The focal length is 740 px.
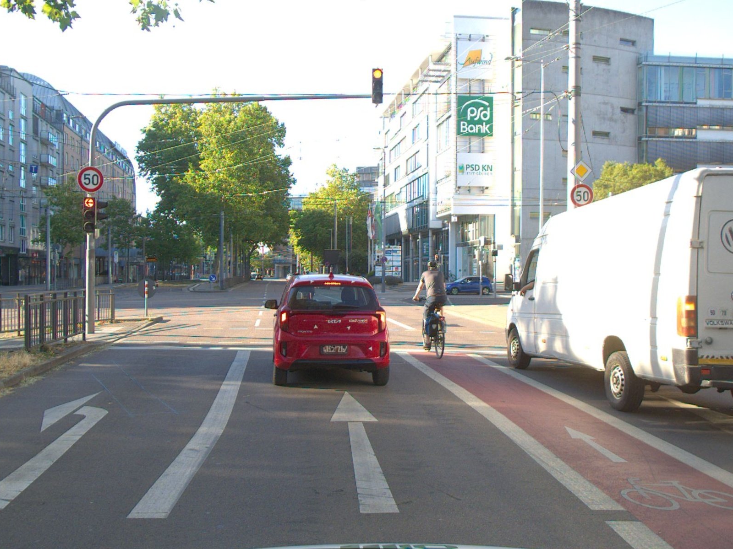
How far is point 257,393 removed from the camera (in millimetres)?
9335

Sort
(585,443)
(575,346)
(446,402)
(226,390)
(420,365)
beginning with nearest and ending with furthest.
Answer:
(585,443), (446,402), (226,390), (575,346), (420,365)

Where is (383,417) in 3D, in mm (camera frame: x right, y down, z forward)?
(176, 1453, 7860)

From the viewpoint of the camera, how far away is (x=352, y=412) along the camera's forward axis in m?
8.12

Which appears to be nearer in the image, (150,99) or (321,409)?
(321,409)

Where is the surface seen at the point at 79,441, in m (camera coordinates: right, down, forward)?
(-2.55, 1.42, 6.56)

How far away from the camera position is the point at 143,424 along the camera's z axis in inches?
291

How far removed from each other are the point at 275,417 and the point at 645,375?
421cm

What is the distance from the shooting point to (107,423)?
24.0 ft

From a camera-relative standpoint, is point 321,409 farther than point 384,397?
No

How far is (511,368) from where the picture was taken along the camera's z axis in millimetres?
12378

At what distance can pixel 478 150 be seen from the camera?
72122mm

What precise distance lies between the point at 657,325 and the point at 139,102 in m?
13.7

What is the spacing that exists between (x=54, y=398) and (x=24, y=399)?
1.09 ft

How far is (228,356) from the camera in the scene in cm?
1319

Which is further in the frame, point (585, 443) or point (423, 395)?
point (423, 395)

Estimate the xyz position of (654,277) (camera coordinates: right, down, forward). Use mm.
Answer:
(3153, 28, 8110)

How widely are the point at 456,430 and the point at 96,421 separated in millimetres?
3622

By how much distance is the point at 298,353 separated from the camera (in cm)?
978

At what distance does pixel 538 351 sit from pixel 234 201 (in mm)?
56915

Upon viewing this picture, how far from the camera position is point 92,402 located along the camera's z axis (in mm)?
8554

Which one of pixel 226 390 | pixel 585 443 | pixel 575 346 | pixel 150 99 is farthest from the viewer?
pixel 150 99

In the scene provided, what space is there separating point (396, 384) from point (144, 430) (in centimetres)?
410
